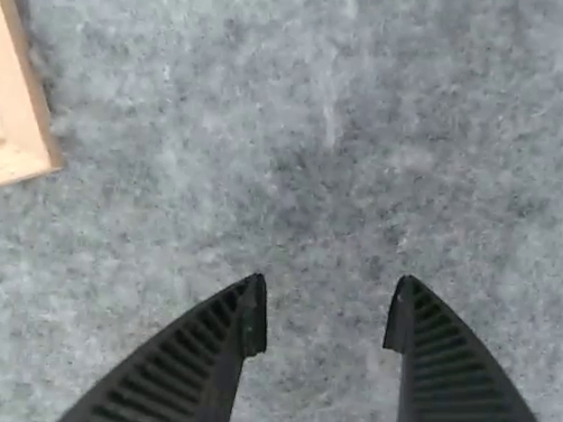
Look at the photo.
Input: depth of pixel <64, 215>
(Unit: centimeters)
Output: roughly 14.4 cm
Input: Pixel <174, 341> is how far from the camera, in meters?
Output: roughly 0.102 m
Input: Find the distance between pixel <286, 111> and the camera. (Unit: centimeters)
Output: roughly 14.0 cm
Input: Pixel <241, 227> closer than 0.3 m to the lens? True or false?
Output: true
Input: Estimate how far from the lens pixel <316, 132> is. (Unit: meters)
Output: roughly 0.141 m
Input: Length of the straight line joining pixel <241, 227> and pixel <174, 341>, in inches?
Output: roughly 1.9 in
